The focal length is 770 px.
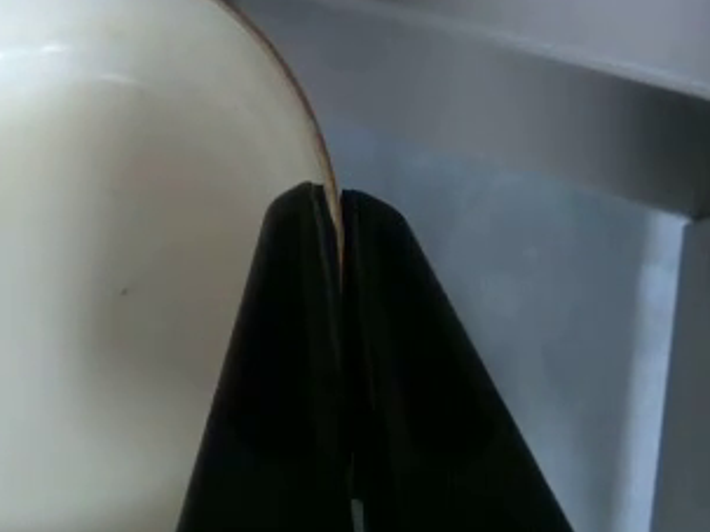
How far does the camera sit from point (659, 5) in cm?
36.6

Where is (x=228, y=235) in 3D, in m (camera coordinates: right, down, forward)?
(-0.028, -0.007, 0.164)

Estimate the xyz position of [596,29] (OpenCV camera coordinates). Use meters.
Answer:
(0.112, -0.112, 0.371)

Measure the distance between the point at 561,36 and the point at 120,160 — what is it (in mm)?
265

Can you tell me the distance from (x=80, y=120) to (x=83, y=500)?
0.284ft

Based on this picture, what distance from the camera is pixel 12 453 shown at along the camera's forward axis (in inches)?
6.77

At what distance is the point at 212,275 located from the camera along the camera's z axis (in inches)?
6.51

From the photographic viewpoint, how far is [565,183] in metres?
0.627

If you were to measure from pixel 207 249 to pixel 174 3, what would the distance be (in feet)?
0.172

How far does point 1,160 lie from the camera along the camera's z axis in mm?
177

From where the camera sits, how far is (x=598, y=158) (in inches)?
24.32

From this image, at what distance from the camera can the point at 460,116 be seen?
63.3cm

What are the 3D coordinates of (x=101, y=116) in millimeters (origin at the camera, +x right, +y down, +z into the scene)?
(-59, -35, 173)

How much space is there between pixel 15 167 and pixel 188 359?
0.209ft

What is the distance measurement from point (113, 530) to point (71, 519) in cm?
1.1

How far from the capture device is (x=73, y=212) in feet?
0.574

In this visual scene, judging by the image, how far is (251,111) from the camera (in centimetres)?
16.0

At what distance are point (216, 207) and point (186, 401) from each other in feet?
0.140
